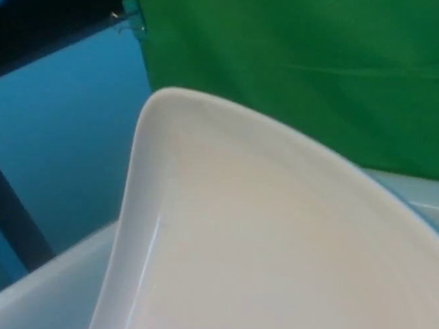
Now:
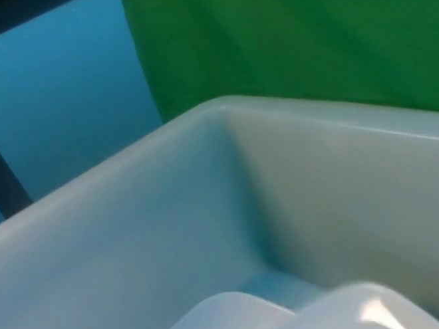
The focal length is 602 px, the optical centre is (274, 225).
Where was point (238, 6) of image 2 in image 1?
[254, 74]
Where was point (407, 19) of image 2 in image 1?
[413, 98]
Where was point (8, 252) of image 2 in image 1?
[34, 304]
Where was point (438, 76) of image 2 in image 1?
out of view
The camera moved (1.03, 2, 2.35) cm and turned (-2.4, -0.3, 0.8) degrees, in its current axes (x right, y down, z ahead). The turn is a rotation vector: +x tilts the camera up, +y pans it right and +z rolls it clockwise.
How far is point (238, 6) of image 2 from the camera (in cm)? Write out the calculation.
Match in image 1: (254, 74)
Lens distortion: small
Without the rotation = (254, 74) rotated by (2.4, 0.3, -0.8) degrees = (255, 47)
Shift in y = 47 - 6 = 41 px
Pixels from centre = 47 - 225 = -178 px
Depth = (focal length · move down - pixels from centre · move ahead) / shift = (602 · 2 - (-178) · 2.35) / 41 = (1204 - (-418.3)) / 41 = 1622.3 / 41 = 39.6 cm
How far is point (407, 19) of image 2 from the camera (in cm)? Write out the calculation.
Match in image 1: (413, 98)
Lens distortion: small
Without the rotation = (413, 98) rotated by (2.4, 0.3, -0.8) degrees = (416, 69)
Shift in y = 69 - 19 = 50 px
Pixels from centre = 69 - 225 = -156 px
Depth = (focal length · move down - pixels from centre · move ahead) / shift = (602 · 2 - (-156) · 2.35) / 50 = (1204 - (-366.6)) / 50 = 1570.6 / 50 = 31.4 cm
